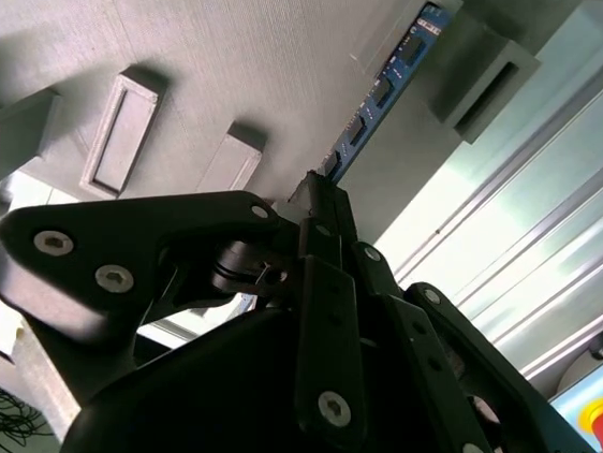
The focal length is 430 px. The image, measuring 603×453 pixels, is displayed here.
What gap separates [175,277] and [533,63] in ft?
0.447

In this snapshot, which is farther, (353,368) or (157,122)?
(157,122)

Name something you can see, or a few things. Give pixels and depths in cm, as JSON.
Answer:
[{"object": "raised block", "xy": [484, 74], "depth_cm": 14.9}, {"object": "tray", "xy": [126, 133], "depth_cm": 17.7}, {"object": "ram", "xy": [382, 90], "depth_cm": 14.6}]

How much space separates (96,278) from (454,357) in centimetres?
8.5

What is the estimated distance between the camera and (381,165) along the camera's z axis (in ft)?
0.636

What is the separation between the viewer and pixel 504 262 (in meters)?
0.229

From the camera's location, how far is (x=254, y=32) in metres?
0.164

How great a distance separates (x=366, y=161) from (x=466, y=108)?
0.050 metres

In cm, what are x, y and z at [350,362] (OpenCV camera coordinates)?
(0.9, 2.4, 7.4)

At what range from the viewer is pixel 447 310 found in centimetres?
11.5

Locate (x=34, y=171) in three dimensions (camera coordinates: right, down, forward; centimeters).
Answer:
(-12.7, -2.6, 19.8)

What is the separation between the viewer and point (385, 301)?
0.328 feet

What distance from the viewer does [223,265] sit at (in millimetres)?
107

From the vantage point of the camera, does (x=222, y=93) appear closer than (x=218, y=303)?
No

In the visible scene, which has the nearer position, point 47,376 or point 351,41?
point 47,376

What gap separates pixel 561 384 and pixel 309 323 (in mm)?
258

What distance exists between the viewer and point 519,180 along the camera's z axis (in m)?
0.203

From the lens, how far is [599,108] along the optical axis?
185mm
